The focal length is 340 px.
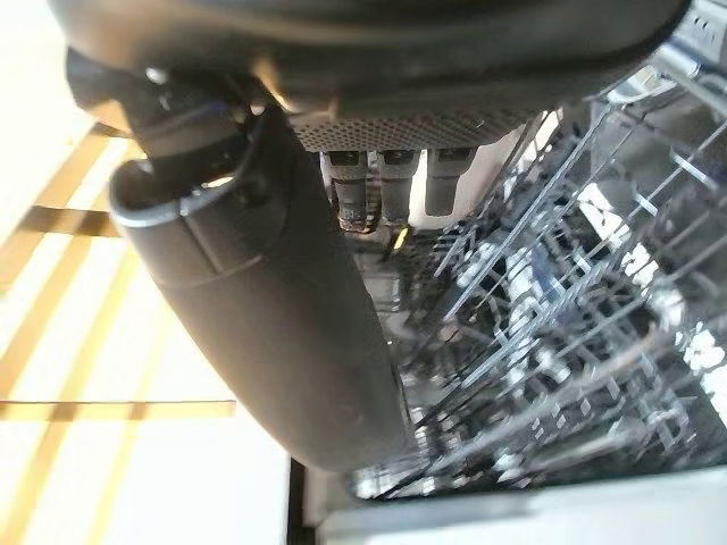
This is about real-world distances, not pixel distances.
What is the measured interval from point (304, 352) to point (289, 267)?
0.066 ft

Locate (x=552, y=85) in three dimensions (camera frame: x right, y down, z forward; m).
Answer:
(0.028, -0.029, 0.050)

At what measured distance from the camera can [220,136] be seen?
0.151 feet

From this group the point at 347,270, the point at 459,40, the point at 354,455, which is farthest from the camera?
the point at 354,455

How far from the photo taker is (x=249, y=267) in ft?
0.177

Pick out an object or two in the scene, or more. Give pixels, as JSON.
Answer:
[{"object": "wire tines", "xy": [568, 341]}]

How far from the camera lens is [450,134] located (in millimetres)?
81

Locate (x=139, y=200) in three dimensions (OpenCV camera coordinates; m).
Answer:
(-0.032, -0.012, 0.049)

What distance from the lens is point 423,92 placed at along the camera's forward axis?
0.161ft

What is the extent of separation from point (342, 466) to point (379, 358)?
37 millimetres

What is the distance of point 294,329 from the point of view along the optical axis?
0.064 m

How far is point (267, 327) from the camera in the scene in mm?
62

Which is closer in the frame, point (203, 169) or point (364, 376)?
point (203, 169)

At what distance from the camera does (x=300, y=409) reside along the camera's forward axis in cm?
7.9

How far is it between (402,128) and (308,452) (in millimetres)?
85

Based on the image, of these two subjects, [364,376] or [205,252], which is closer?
[205,252]

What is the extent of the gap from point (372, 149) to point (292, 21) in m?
0.054

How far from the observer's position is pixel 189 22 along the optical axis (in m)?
0.038
